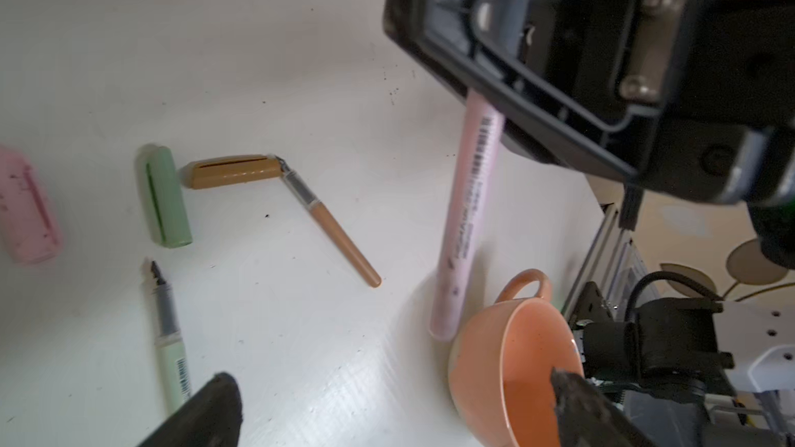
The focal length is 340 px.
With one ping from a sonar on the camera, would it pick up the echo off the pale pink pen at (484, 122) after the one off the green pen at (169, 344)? no
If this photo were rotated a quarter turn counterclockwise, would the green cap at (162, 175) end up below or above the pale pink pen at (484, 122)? below
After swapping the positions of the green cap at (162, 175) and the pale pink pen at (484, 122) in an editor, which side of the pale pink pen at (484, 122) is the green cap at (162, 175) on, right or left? right
